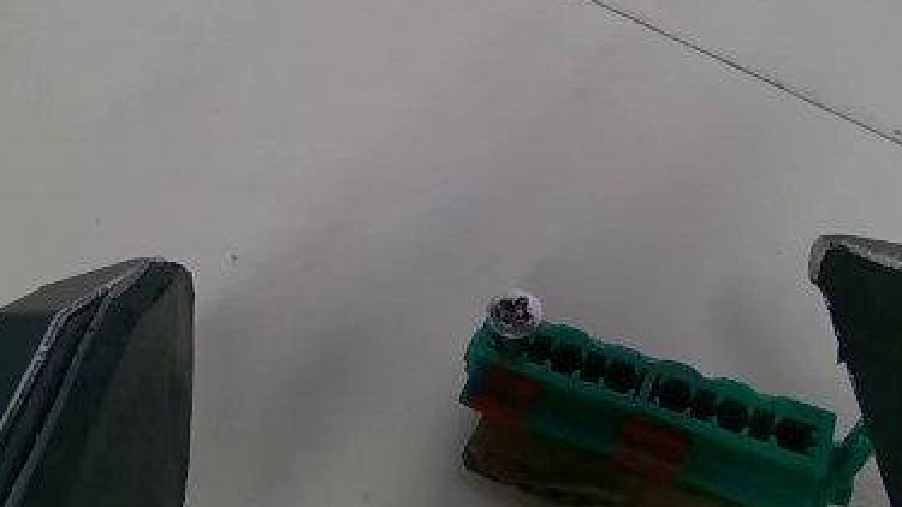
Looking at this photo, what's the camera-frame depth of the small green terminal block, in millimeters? 111
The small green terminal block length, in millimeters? 47
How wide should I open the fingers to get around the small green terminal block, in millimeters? 14
